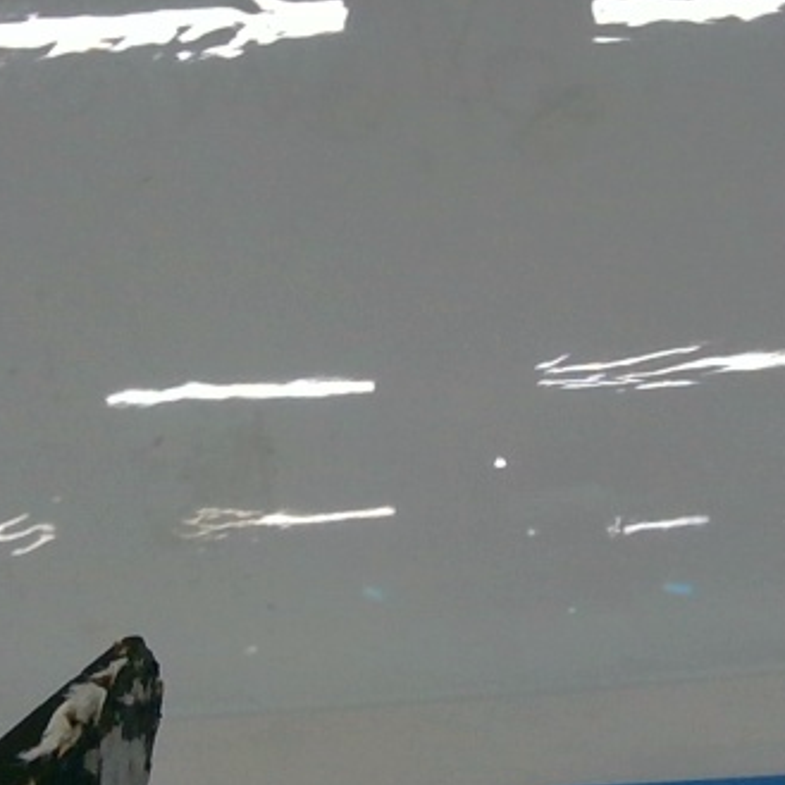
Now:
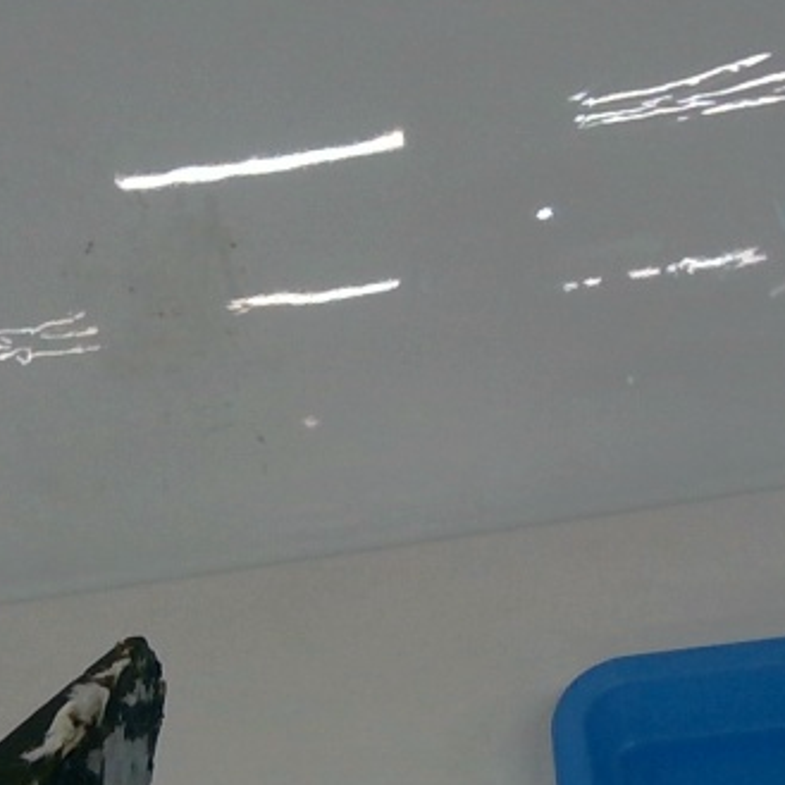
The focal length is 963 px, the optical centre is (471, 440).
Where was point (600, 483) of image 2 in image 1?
[541, 666]
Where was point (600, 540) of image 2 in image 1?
[539, 711]
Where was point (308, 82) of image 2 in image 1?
[346, 337]
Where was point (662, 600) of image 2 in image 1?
[586, 758]
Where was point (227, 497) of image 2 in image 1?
[235, 652]
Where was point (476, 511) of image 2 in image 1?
[438, 682]
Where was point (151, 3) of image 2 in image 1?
[238, 272]
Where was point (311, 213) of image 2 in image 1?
[335, 432]
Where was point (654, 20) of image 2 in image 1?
[604, 320]
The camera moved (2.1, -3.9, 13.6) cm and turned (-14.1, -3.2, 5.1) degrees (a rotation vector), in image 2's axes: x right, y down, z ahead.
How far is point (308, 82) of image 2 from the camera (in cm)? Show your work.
Same point in image 1: (346, 337)
Lens distortion: small
Corrected for the turn = (346, 337) rotated by (14.1, 3.2, -5.1) degrees = (375, 97)
Disparity in x = 375 - 308 = 67 px
Pixels from centre = 375 - 471 = -96 px
Depth = (focal length * move right - pixels from centre * move ahead) / disparity = (963 * 2.1 - (-96) * 13.6) / 67 = (2022.3 - (-1305.6)) / 67 = 3327.9 / 67 = 49.7 cm
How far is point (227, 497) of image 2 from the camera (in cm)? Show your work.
Same point in image 1: (235, 652)
Lens distortion: small
Corrected for the turn = (235, 652) rotated by (14.1, 3.2, -5.1) degrees = (305, 428)
Disparity in x = 305 - 227 = 78 px
Pixels from centre = 305 - 471 = -166 px
Depth = (focal length * move right - pixels from centre * move ahead) / disparity = (963 * 2.1 - (-166) * 13.6) / 78 = (2022.3 - (-2257.6)) / 78 = 4279.9 / 78 = 54.9 cm
